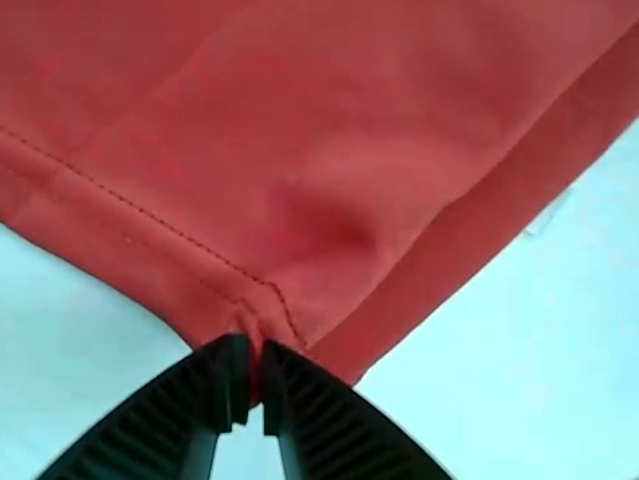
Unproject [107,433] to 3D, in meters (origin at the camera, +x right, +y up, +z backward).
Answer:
(-0.034, -0.031, -0.096)

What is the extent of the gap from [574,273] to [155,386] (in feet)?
0.371

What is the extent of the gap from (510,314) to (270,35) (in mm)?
96

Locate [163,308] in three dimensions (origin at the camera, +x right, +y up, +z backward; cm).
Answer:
(-3.7, -1.6, -14.4)

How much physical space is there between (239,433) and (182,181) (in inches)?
3.15

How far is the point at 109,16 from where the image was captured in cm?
12.7

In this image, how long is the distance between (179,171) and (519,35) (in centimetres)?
7.8

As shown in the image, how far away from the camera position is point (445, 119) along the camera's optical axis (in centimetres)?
13.9

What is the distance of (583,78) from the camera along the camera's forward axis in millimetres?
141

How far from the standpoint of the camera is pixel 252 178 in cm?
13.9

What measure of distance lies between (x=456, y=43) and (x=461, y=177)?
30mm

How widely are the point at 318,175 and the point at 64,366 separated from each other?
3.36 inches

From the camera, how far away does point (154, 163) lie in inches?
5.36

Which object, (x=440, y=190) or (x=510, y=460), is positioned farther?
(x=510, y=460)

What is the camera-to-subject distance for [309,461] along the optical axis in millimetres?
94

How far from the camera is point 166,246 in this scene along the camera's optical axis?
0.139 meters

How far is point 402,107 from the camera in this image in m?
0.137

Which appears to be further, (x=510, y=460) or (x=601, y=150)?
(x=510, y=460)

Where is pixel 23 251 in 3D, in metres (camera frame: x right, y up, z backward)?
(-0.071, -0.003, -0.144)

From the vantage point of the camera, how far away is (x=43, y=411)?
6.39 inches
